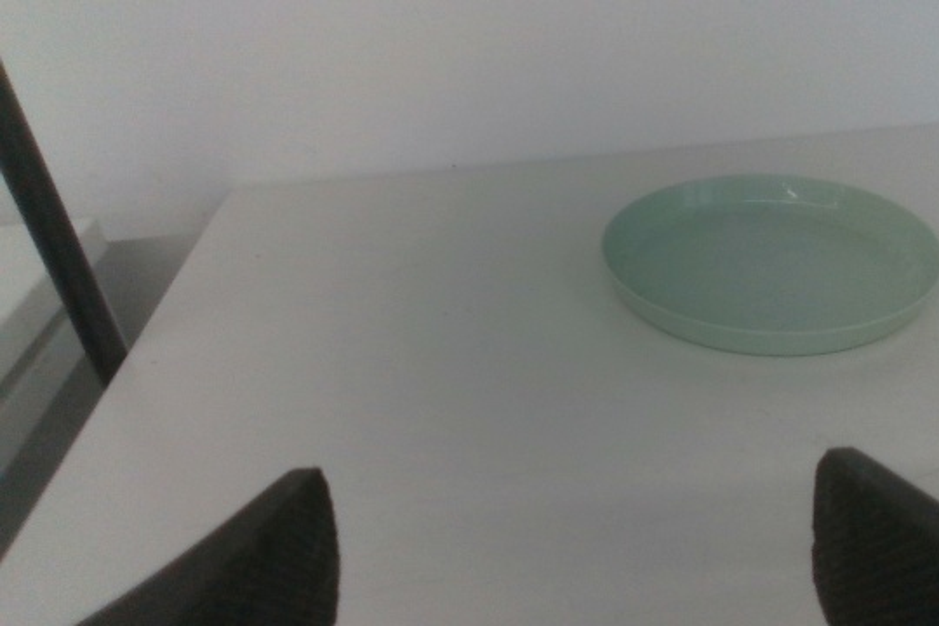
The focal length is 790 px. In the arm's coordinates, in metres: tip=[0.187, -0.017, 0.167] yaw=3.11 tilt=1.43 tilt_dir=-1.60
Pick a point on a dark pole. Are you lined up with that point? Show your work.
Dark pole: at (37, 197)
Spot straight below the gripper: below the picture
Gap right in the picture ≈ -0.257 m
Gap up in the picture ≈ 0.275 m
Picture right, in the arm's axes = (cos(yaw), sin(yaw)) = (cos(3.11), sin(3.11)) = (-1.000, 0.032)
Picture up, in the arm's axes = (-sin(yaw), cos(yaw)) = (-0.032, -1.000)
Move = gap right × picture right + gap up × picture up = -0.257 × (-1.000, 0.032) + 0.275 × (-0.032, -1.000) = (0.248, -0.283) m
Goal = tip + move = (0.187, -0.017) + (0.248, -0.283) = (0.435, -0.300) m
Length of the move = √(0.248² + (-0.283)²) = 0.376 m
Lined up (within 0.02 m)? 0.376 ≥ 0.02, so no
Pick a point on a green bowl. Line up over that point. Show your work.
Green bowl: at (783, 266)
Spot straight below the gripper: below the picture
Gap right in the picture ≈ 0.126 m
Gap up in the picture ≈ 0.324 m
Picture right, in the arm's axes = (cos(yaw), sin(yaw)) = (cos(3.11), sin(3.11)) = (-1.000, 0.032)
Picture up, in the arm's axes = (-sin(yaw), cos(yaw)) = (-0.032, -1.000)
Move = gap right × picture right + gap up × picture up = 0.126 × (-1.000, 0.032) + 0.324 × (-0.032, -1.000) = (-0.136, -0.320) m
Goal = tip + move = (0.187, -0.017) + (-0.136, -0.320) = (0.051, -0.337) m
Length of the move = √((-0.136)² + (-0.320)²) = 0.348 m
Lined up already (within 0.02 m)? 0.348 ≥ 0.02, so no
